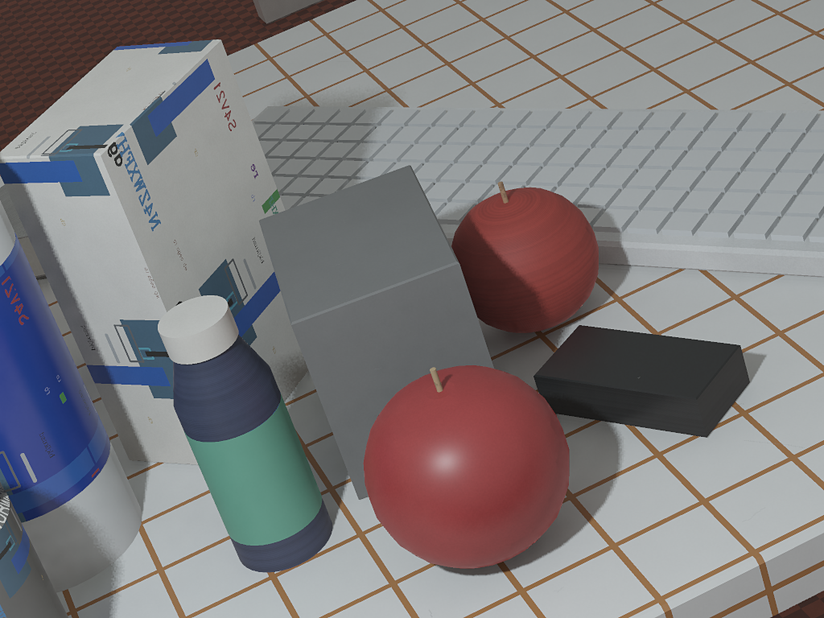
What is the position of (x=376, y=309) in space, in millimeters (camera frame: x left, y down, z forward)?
(15, 0, 841)

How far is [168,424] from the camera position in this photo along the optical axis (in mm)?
937

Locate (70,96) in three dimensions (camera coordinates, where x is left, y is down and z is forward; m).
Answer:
(0.154, -0.096, 0.917)

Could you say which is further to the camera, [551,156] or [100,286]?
[551,156]

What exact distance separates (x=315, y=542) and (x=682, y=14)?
488 mm

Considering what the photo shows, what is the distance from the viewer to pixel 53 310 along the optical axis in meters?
1.124

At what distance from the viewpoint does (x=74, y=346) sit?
1081 millimetres

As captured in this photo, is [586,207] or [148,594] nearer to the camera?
[148,594]

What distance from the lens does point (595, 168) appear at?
1040 mm

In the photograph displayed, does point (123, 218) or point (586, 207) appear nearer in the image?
point (123, 218)

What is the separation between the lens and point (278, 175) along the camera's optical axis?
1147 millimetres

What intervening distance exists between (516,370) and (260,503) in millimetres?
155

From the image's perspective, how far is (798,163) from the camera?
0.982 meters

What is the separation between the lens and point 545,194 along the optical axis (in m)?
0.938

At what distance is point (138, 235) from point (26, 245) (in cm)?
28.8

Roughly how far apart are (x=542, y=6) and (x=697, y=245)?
1.204 ft

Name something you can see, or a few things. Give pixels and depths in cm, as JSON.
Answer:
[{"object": "bottle", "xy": [243, 438], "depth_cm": 82.3}, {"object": "block", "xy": [644, 380], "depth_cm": 85.9}]

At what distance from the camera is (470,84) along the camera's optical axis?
3.976 feet
